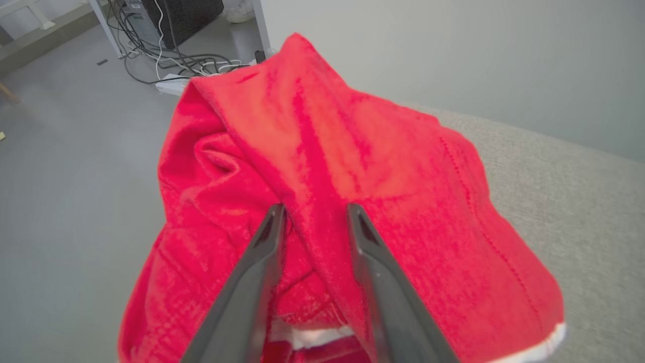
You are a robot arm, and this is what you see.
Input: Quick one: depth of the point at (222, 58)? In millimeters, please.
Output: Around 1045mm.
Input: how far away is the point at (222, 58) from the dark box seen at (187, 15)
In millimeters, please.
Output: Around 241mm.
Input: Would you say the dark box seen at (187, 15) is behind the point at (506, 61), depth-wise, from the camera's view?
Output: Yes.
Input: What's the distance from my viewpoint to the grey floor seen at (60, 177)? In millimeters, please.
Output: Around 713mm.
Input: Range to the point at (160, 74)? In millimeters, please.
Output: Around 1005mm.
